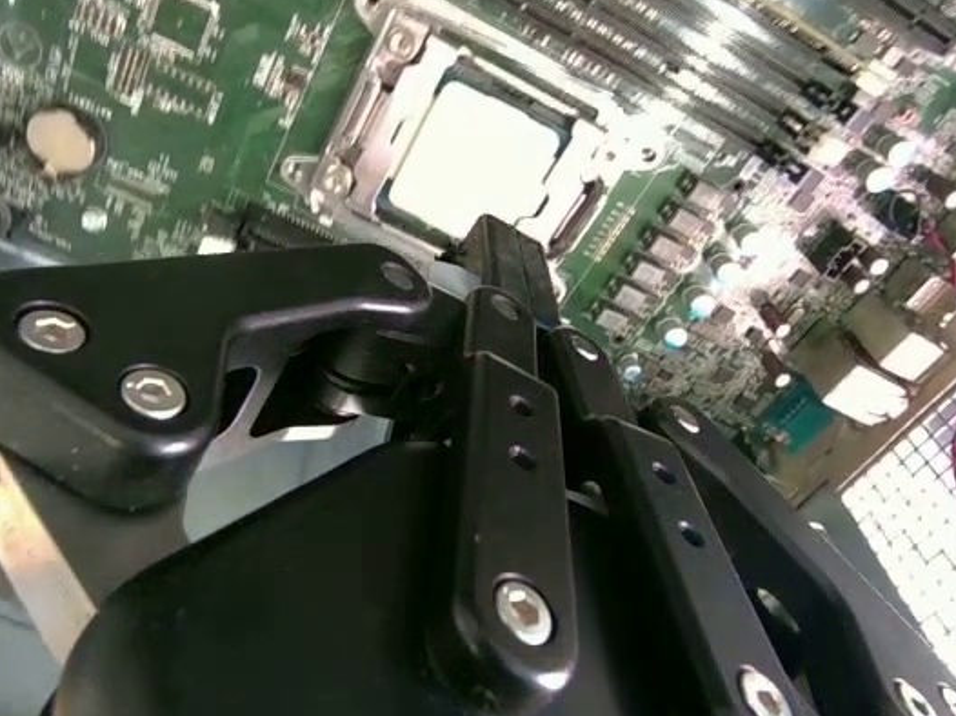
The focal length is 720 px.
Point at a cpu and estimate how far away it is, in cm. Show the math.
Location: (477, 157)
Endpoints: (440, 229), (509, 104)
Size in pixels = √((509 - 440)² + (229 - 104)²) = 143 px
Actual size ≈ 4.4 cm
Distance from the camera = focal length × actual size / size in pixels = 720 × 4.4 / 143 = 22.2 cm
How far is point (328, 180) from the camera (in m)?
0.220
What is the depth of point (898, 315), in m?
0.232
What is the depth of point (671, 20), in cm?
19.9
